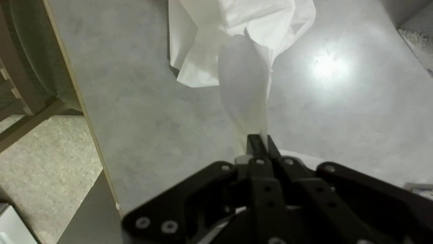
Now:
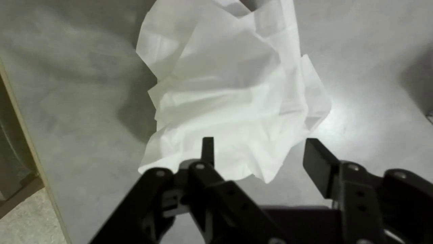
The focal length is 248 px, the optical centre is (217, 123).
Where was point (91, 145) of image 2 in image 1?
[112, 47]
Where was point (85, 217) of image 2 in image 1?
[108, 114]
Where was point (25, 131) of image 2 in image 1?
[57, 33]
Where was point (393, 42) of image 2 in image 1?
out of view
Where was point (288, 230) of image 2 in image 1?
on the gripper
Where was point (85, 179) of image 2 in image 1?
[107, 80]
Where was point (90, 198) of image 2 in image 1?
[112, 97]
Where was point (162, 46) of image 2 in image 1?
out of view
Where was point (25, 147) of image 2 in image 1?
[46, 71]
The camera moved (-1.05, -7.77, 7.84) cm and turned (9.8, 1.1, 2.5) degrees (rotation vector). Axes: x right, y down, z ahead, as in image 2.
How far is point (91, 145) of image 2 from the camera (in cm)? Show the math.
Same point in image 1: (112, 47)
Lens distortion: small
Without the rotation = (112, 47) rotated by (-9.8, -1.1, -2.5) degrees = (108, 96)
Parallax in y = 96 - 145 = -49 px
Pixels from centre = 96 - 123 = -27 px
Depth = (focal length × move down - pixels from centre × move ahead) / parallax = (248 × (-7.77) - (-27) × 7.84) / (-49) = (-1926.96 - (-211.68)) / (-49) = -1715.28 / (-49) = 35.0 cm
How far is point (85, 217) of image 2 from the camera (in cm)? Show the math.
Same point in image 1: (108, 114)
Lens distortion: small
Without the rotation = (108, 114) rotated by (-9.8, -1.1, -2.5) degrees = (102, 162)
Parallax in y = 162 - 217 = -55 px
Pixels from centre = 162 - 123 = 39 px
Depth = (focal length × move down - pixels from centre × move ahead) / parallax = (248 × (-7.77) - 39 × 7.84) / (-55) = (-1926.96 - 305.76) / (-55) = -2232.72 / (-55) = 40.6 cm
